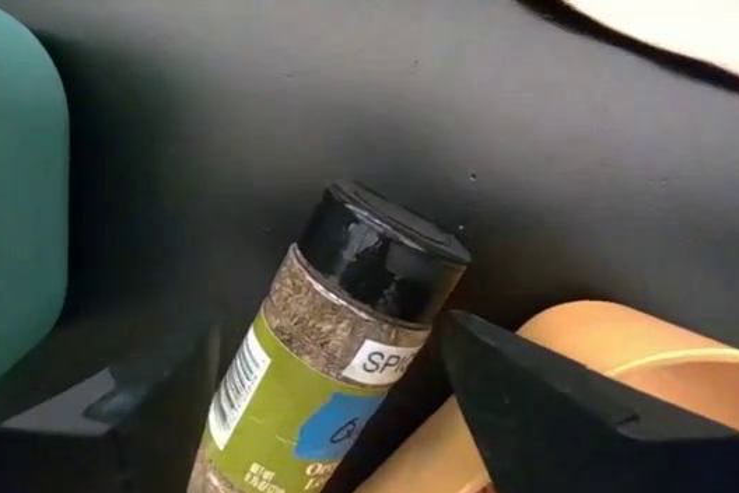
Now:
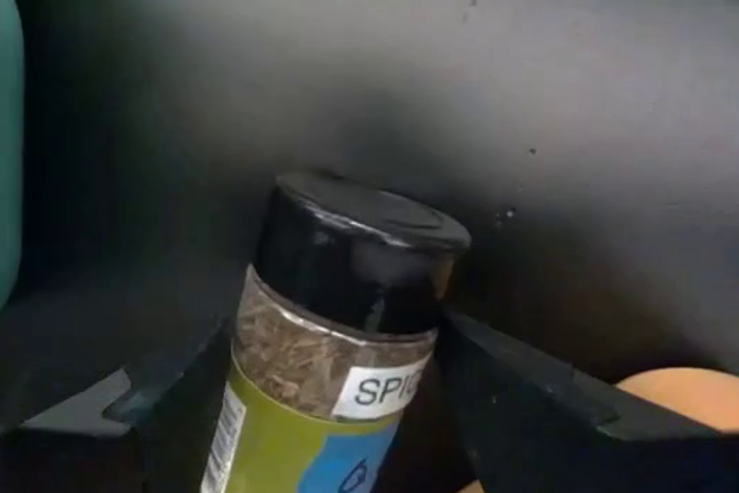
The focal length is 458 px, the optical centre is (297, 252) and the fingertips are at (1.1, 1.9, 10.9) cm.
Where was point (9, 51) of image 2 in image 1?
[59, 123]
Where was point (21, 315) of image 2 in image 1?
[66, 338]
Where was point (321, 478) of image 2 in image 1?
[320, 425]
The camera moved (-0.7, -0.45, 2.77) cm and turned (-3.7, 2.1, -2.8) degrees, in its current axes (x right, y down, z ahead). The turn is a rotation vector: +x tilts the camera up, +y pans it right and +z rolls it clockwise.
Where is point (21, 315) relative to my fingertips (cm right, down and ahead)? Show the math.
In image 1: (66, 338)
Lens distortion: small
Corrected for the turn = (66, 338) rotated by (3.7, -2.1, 2.8) degrees = (44, 297)
Parallax in x = 44 − 21 = 23 px
Pixels from centre = 44 − 297 = -253 px
Depth = (focal length × move right − pixels from centre × move ahead) / parallax = (458 × (-0.7) − (-253) × 2.77) / 23 = (-320.6 − (-700.81)) / 23 = 380.21 / 23 = 16.5 cm
Right of the camera = (x − centre x) × depth / focal length = (21 − 297) × 16.5 / 458 = -9.9 cm
Down from the camera = (y − centre y) × depth / focal length = (315 − 252) × 16.5 / 458 = 2.3 cm
From the fingertips = (right, down, depth) − fingertips = (-9.9, 2.3, 16.5) − (1.1, 1.9, 10.9) = (-11.0, 0.4, 5.6) cm
Would closing now pinch that exact spot? no
